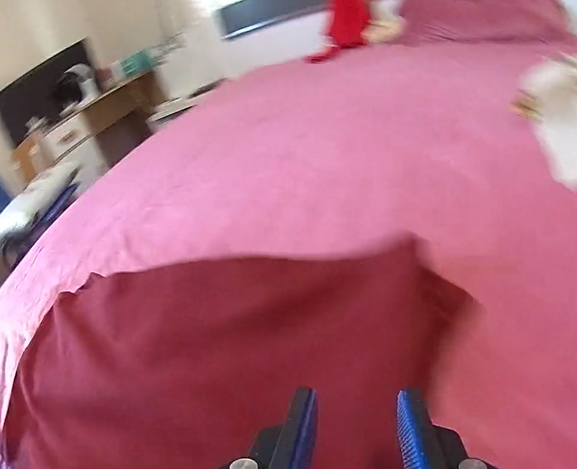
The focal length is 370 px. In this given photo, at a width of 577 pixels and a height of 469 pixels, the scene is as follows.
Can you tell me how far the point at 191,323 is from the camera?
0.279 m

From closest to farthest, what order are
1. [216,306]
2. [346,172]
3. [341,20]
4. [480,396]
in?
1. [480,396]
2. [216,306]
3. [346,172]
4. [341,20]

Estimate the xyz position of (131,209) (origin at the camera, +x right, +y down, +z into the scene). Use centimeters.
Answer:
(-27.2, -5.2, 59.7)

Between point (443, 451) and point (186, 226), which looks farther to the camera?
point (186, 226)

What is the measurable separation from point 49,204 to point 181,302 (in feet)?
4.691

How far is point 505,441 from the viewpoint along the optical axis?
0.136 metres

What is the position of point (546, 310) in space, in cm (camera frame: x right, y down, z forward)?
(15.8, 4.2, 18.4)

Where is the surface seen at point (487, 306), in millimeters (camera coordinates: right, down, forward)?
(124, 43, 204)

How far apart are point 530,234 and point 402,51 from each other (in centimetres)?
112.6

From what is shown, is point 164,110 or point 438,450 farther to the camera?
point 164,110

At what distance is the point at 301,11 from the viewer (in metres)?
1.677

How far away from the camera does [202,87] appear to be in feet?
6.778

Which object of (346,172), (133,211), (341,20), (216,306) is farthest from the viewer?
(341,20)

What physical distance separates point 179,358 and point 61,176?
63.39 inches

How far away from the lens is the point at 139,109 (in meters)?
2.325

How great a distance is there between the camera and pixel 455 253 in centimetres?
25.1

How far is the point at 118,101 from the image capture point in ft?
7.088

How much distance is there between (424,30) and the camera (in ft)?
4.256

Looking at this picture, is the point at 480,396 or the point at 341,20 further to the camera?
the point at 341,20

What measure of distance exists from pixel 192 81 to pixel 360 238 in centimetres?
221.1

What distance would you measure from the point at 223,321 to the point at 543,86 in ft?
1.683

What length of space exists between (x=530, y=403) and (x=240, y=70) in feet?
7.127

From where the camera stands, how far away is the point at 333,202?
36.6cm
